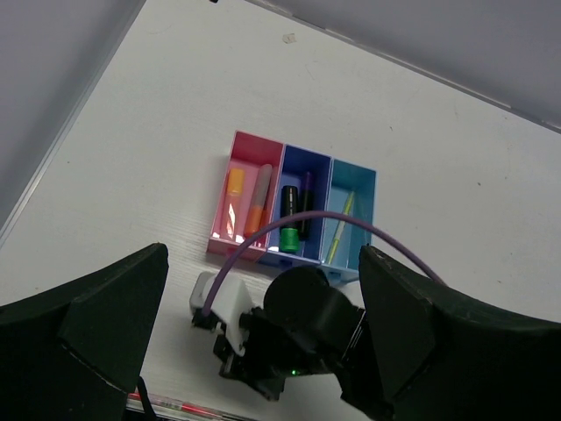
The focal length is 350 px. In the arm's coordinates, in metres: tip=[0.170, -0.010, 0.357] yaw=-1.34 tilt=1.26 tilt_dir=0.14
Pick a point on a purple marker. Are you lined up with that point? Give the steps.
Purple marker: at (307, 196)
Spot straight below the gripper: (213, 300)
Gap right in the image ≈ 0.148 m
Gap up in the image ≈ 0.178 m
Image right, in the arm's axes = (cos(yaw), sin(yaw)) = (cos(-1.34), sin(-1.34)) = (0.229, -0.973)
Image up, in the arm's axes = (-sin(yaw), cos(yaw)) = (0.973, 0.229)
Move = gap right · image right + gap up · image up = 0.148 · (0.229, -0.973) + 0.178 · (0.973, 0.229) = (0.207, -0.103) m
New position = tip + move = (0.170, -0.010) + (0.207, -0.103) = (0.377, -0.113) m
Distance to move = √(0.207² + (-0.103)²) = 0.231 m
Lined up (within 0.02 m)? 0.231 ≥ 0.02, so no
